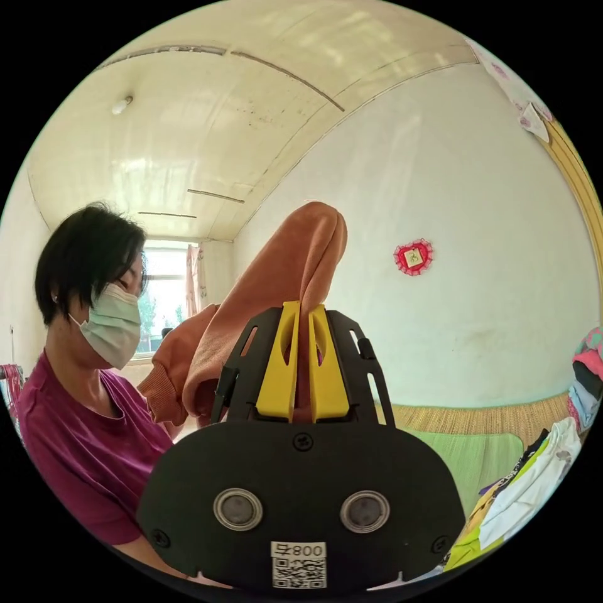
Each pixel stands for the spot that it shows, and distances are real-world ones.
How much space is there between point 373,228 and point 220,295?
132.88 inches

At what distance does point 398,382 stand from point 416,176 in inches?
61.83

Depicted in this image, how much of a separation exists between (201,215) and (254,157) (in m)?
1.710

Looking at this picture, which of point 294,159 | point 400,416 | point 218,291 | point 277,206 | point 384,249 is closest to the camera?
point 400,416

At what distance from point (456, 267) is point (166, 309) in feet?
15.170

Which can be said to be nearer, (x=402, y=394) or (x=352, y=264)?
(x=402, y=394)

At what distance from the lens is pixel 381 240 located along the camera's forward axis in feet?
4.057

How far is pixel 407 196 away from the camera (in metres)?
1.022

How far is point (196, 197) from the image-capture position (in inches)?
89.43

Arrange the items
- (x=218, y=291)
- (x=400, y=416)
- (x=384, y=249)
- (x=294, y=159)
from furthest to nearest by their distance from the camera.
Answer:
(x=218, y=291), (x=294, y=159), (x=384, y=249), (x=400, y=416)

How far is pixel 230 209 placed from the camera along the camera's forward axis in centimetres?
279.0

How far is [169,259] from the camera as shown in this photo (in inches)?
129.73

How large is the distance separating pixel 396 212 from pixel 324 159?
3.783 ft

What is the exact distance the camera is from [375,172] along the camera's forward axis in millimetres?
1162

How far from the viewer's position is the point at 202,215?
9.079ft

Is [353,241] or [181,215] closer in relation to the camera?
[353,241]

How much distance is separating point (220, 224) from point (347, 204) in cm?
290.4

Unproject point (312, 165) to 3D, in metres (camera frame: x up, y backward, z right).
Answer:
(1.681, -1.713, 0.097)

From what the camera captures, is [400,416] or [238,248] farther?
[238,248]

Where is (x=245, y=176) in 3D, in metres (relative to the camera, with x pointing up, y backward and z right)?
(1.872, -2.066, -0.850)

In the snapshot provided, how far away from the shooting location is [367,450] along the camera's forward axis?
1.65 inches

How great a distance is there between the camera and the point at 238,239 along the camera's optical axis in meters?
3.642

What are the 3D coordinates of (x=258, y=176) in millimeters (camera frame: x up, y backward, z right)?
(1879, -2092, -667)
